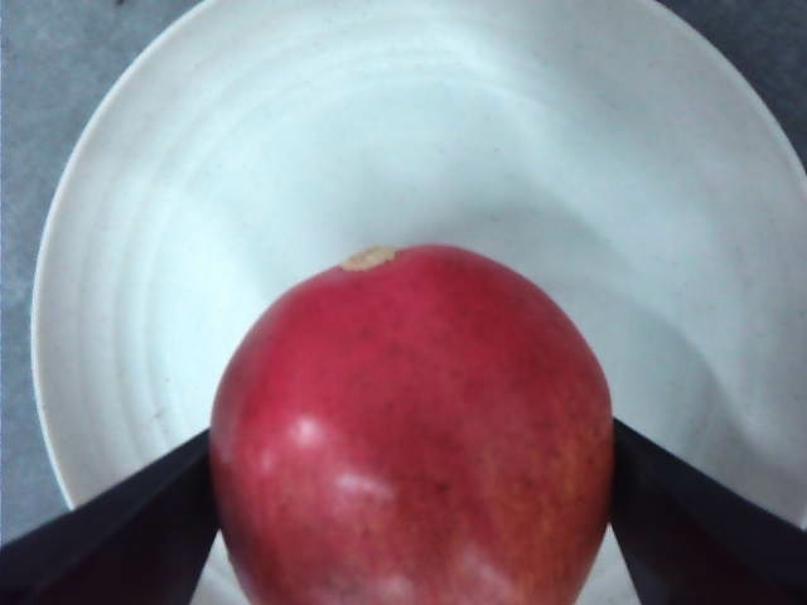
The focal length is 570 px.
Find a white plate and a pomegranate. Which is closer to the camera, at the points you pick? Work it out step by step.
White plate: at (380, 125), depth ≈ 16.4 cm
Pomegranate: at (411, 421), depth ≈ 8.3 cm
Comparison: 8.3 < 16.4
Closer: pomegranate
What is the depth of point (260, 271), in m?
0.171
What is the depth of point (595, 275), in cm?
15.7
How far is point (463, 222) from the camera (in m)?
0.161
